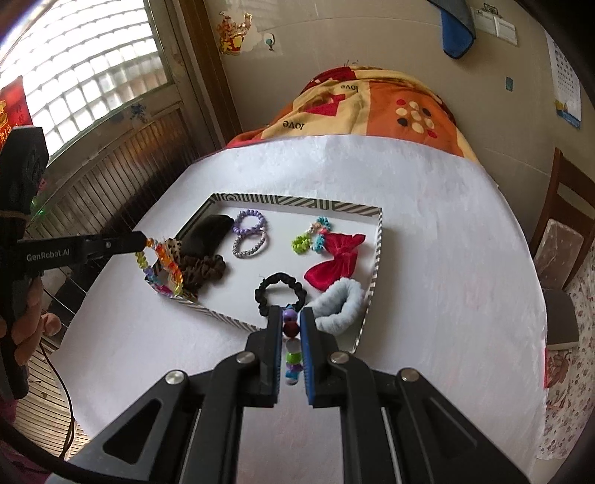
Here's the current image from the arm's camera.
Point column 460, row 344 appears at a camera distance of 202 mm.
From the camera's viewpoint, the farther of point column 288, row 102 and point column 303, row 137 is point column 288, row 102.
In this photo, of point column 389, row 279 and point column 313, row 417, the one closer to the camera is point column 313, row 417.
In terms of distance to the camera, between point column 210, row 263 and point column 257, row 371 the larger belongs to point column 210, row 263.
